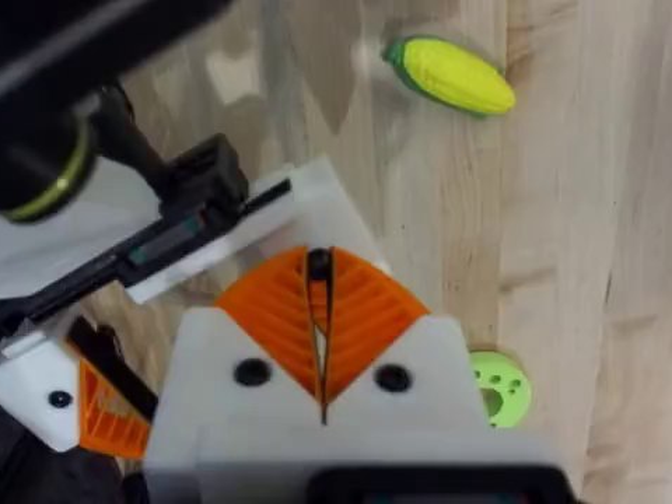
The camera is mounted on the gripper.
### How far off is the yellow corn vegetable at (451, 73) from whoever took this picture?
0.317 m

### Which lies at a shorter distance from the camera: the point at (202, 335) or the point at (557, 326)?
the point at (202, 335)

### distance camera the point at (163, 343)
0.425 m

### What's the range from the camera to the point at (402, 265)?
0.407 m

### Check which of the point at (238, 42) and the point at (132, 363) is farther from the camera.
the point at (132, 363)

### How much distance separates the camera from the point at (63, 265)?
0.160 m

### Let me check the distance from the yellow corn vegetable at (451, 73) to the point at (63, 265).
0.250 m

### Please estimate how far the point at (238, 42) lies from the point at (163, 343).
0.249 m

